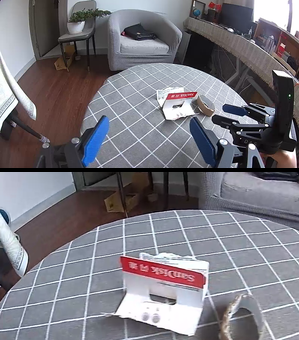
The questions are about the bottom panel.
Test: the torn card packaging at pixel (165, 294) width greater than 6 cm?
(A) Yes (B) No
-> (A)
